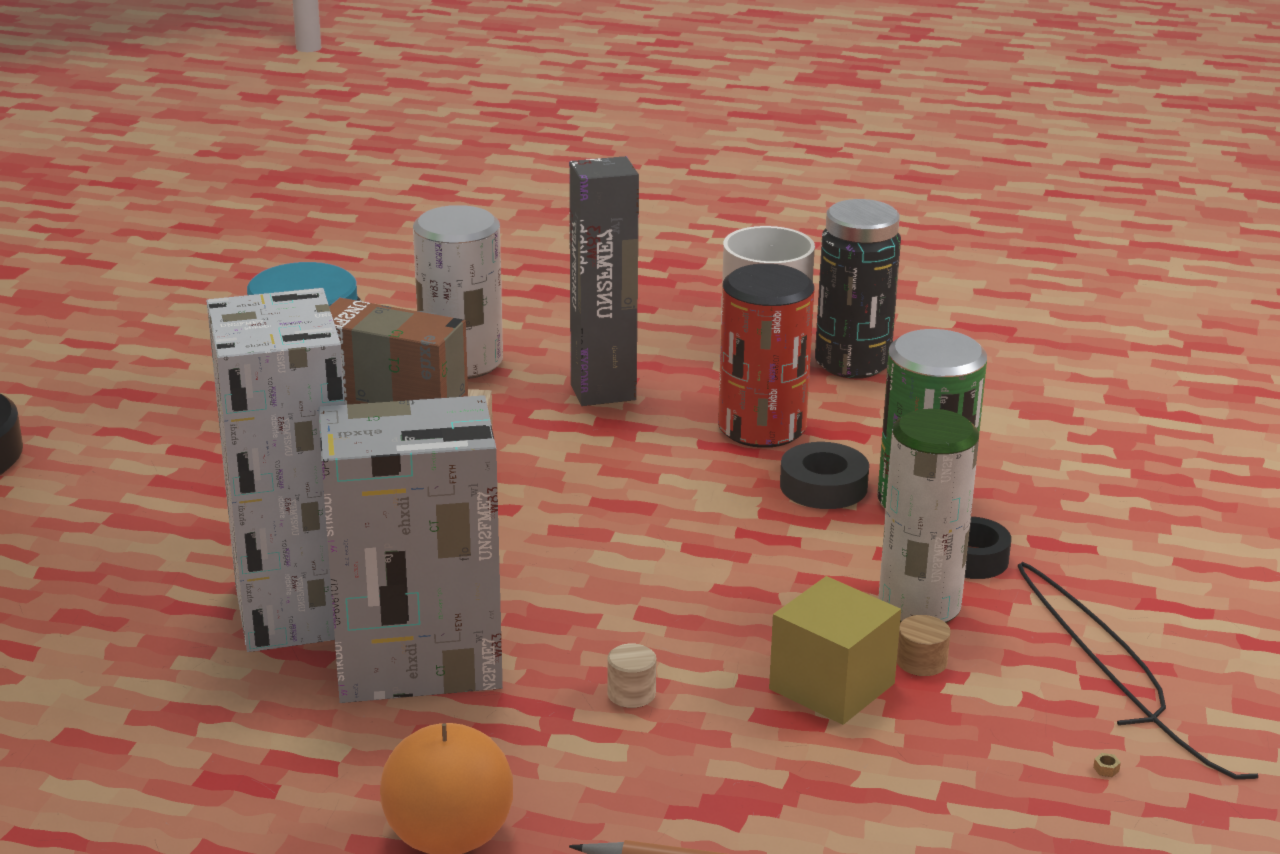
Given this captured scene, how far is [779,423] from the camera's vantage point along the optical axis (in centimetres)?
147.9

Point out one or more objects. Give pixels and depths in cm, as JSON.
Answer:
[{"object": "cube", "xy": [834, 649], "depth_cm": 118.2}]

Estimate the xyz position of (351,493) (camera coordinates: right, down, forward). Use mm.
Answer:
(-163, 38, 1145)

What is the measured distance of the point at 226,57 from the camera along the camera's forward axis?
2245mm

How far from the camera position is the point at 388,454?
1138 mm

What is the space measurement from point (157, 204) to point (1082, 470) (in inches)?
35.51

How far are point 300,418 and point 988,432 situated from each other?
56.3 cm

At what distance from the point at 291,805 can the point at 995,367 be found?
2.369ft

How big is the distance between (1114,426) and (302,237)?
740 millimetres

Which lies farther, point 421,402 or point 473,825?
point 421,402

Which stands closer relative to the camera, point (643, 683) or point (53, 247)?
point (643, 683)

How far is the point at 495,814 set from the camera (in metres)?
1.07

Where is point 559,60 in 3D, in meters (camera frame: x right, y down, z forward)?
(-0.089, -0.406, 2.249)

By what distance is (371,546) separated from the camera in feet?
3.82

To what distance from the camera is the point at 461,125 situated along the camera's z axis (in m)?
2.07

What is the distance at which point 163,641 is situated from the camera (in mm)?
1268

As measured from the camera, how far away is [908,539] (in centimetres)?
125.9

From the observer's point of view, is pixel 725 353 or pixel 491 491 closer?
pixel 491 491
